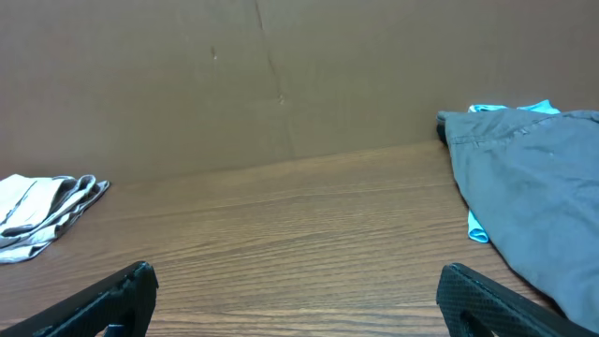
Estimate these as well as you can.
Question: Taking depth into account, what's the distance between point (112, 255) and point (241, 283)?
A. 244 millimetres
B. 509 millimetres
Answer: A. 244 millimetres

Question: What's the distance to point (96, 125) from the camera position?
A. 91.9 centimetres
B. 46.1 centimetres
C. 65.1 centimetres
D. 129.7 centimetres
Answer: C. 65.1 centimetres

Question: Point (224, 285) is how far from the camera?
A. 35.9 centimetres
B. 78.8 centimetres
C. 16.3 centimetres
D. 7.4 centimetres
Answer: A. 35.9 centimetres

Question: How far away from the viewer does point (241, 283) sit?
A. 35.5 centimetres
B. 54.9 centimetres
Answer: A. 35.5 centimetres

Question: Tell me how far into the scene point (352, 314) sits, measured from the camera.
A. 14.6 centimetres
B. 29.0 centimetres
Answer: B. 29.0 centimetres

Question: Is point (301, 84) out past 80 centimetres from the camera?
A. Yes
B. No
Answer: B. No

